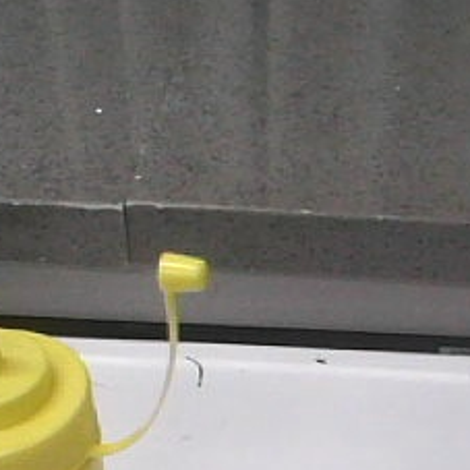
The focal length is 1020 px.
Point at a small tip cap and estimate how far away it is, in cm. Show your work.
Location: (183, 274)
Opposite edges: (158, 273), (210, 273)
Size in pixels = 210 - 158 = 52 px
Real size ≈ 1.3 cm
Depth = focal length × real size / size in pixels = 1020 × 1.3 / 52 = 25.5 cm
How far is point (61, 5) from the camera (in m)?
0.760
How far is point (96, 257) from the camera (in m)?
0.547
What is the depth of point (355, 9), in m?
0.776
